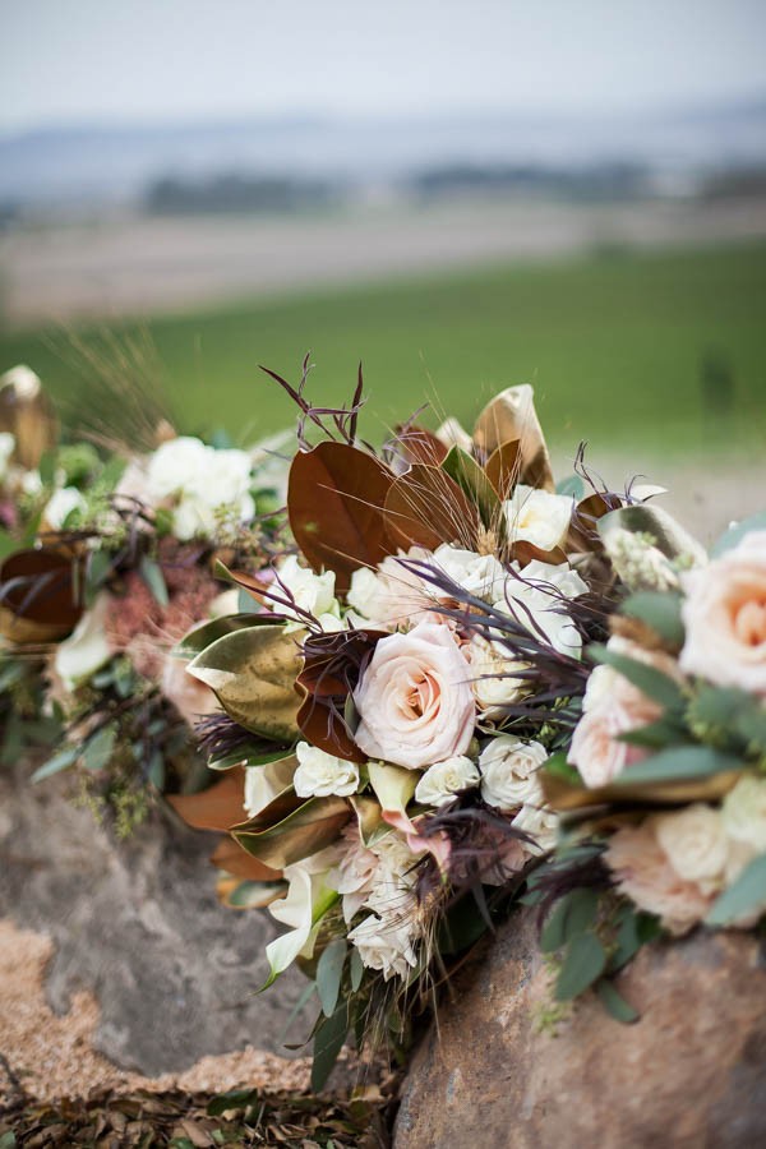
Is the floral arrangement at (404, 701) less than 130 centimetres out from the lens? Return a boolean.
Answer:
true
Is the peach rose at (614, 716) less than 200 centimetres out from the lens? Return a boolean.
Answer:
true
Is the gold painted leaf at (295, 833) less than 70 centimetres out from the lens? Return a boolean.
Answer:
false
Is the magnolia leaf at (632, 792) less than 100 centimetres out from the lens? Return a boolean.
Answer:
true
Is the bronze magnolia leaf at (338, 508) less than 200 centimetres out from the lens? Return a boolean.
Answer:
true
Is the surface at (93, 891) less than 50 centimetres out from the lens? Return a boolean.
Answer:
false
